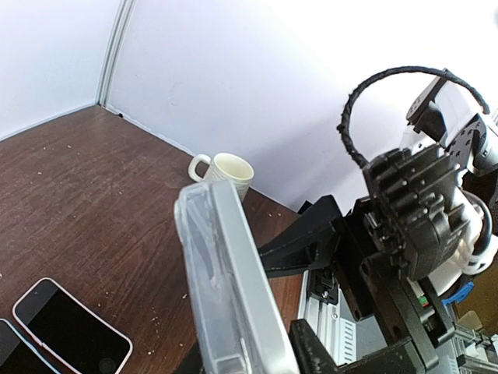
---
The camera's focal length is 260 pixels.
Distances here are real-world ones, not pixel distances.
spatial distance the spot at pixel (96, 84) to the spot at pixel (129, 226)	52.9 centimetres
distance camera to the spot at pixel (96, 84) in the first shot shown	64.7 centimetres
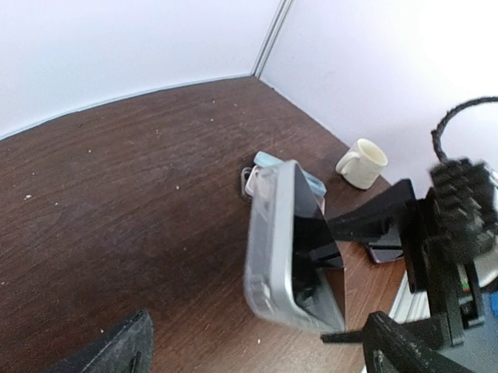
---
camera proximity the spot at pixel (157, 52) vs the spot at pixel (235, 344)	The spot at pixel (235, 344)
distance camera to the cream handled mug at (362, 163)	56.2 centimetres
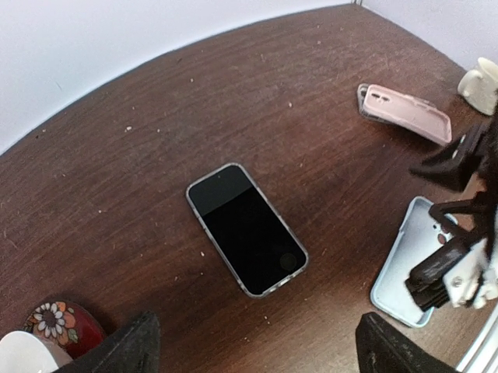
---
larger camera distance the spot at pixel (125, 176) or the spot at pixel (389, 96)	The spot at pixel (389, 96)
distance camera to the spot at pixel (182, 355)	21.9 centimetres
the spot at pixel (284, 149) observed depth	33.7 centimetres
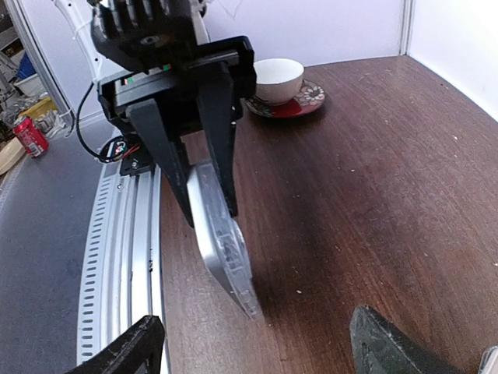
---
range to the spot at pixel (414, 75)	54.5 centimetres
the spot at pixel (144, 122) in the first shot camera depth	72.5 centimetres
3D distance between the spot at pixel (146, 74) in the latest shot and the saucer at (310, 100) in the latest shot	41.0 centimetres
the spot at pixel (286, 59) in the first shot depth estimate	55.9 centimetres
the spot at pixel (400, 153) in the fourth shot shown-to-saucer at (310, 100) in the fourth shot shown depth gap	11.5 centimetres
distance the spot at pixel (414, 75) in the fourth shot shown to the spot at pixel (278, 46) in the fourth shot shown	36.0 centimetres
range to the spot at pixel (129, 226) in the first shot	40.3 centimetres
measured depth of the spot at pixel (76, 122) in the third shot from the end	42.8 centimetres
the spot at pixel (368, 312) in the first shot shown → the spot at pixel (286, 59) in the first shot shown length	56.8 centimetres
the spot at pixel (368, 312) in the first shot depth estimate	15.2 centimetres
